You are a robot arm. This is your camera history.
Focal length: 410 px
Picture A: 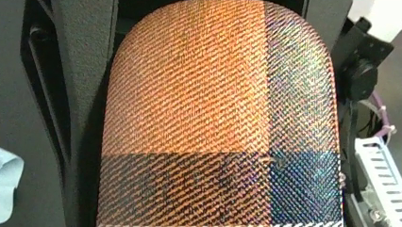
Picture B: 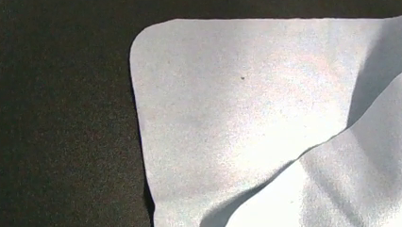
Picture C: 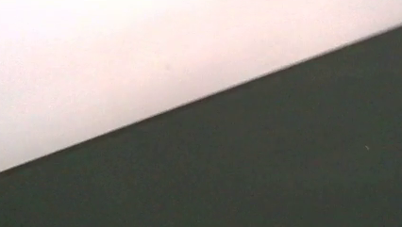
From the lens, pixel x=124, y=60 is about 18.9 inches away.
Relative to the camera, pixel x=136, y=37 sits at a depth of 18.3 inches.
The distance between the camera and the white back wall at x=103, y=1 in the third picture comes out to 16.9 inches.
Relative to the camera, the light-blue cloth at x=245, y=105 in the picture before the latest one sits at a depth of 4.9 inches.
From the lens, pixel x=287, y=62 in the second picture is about 5.2 inches away.
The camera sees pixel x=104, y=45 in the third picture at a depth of 18.1 inches.
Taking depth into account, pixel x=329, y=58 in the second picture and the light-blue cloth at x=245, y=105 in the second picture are 1.5 inches apart.
